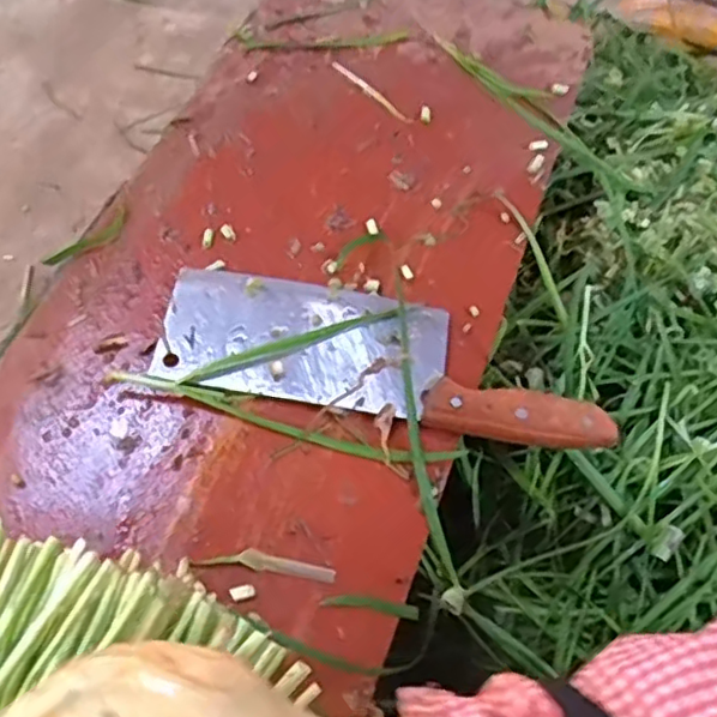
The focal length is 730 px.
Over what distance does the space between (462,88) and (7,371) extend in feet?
1.27

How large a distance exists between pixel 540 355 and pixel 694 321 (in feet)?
0.41

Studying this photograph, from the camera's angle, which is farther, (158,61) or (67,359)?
(158,61)

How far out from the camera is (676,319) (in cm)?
57.7

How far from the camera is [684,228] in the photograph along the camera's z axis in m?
0.65

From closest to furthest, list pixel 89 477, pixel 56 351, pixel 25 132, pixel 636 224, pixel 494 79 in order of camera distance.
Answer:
pixel 89 477
pixel 56 351
pixel 494 79
pixel 636 224
pixel 25 132

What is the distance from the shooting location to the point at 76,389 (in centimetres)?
42.8

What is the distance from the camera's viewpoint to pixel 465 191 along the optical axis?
53.2 centimetres

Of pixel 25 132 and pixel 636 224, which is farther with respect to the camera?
pixel 25 132

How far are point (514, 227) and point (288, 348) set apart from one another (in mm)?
188

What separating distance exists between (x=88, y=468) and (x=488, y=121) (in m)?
0.39

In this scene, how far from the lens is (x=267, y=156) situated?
0.53m

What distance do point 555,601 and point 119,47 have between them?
3.330 feet

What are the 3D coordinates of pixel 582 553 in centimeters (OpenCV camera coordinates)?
(15.6, 13.6, 51.0)

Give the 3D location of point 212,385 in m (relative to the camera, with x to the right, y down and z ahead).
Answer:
(-0.086, 0.016, 0.429)

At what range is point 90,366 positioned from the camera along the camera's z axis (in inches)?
17.17

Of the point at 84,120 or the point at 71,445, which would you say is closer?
the point at 71,445

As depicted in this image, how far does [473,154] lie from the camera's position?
1.788ft

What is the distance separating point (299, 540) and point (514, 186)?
0.30 metres

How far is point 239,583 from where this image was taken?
1.254 feet

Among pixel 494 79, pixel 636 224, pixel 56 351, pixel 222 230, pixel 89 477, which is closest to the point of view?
pixel 89 477

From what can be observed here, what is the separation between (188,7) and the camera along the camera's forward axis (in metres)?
1.18

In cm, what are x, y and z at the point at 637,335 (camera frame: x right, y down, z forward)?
(22.2, -1.9, 58.2)
